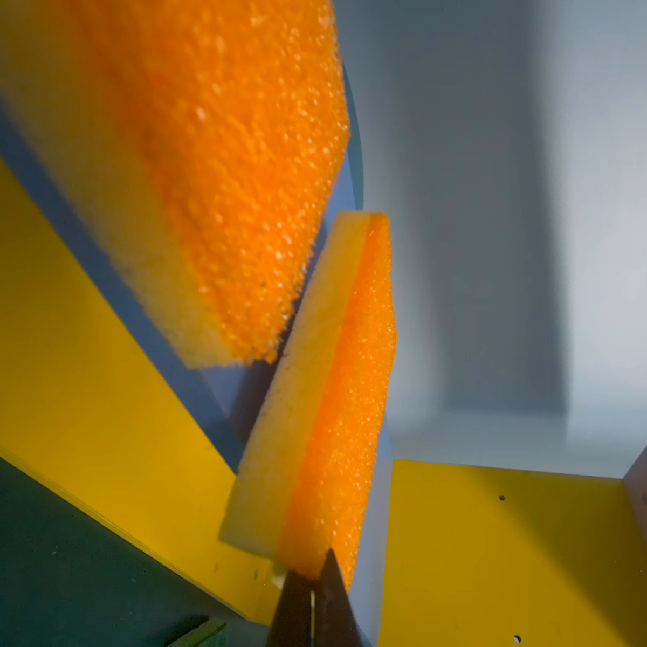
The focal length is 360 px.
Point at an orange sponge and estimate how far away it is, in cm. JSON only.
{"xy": [337, 371], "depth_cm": 8.9}
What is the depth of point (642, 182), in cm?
34.5
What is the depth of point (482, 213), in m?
0.395
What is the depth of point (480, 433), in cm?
51.7
